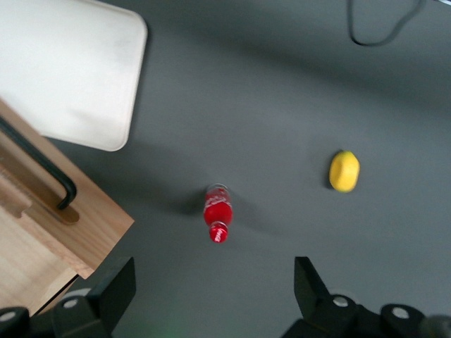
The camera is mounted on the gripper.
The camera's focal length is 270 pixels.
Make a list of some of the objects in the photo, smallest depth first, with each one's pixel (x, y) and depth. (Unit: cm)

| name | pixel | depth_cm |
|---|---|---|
| red soda bottle | [218, 210] | 46.7 |
| white tray | [71, 68] | 52.2 |
| yellow lemon | [344, 167] | 54.9 |

